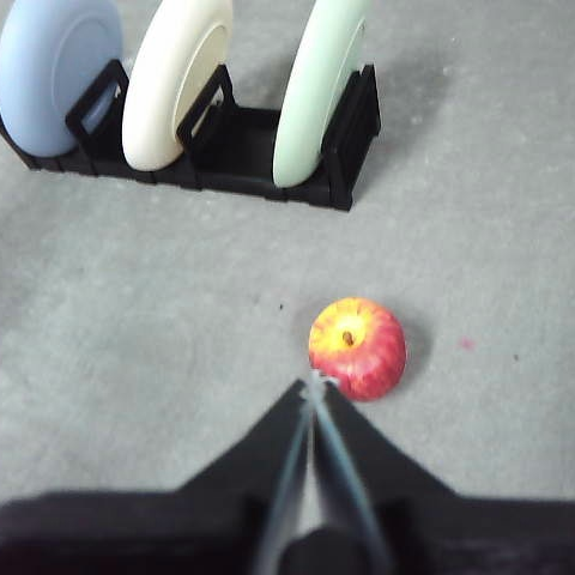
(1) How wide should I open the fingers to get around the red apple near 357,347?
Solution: about 7.3 cm
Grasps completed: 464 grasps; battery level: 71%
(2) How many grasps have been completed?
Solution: 464 grasps
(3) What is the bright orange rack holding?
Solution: The rack is black, and it holds plates.
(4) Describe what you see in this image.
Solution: A red and yellow apple sits on a grey surface in front of a gripper, with blue, cream and pale green plates standing in a black rack behind it.
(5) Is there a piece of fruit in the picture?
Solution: Yes, there is a red and yellow apple.
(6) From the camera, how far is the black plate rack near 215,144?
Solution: about 58.9 cm
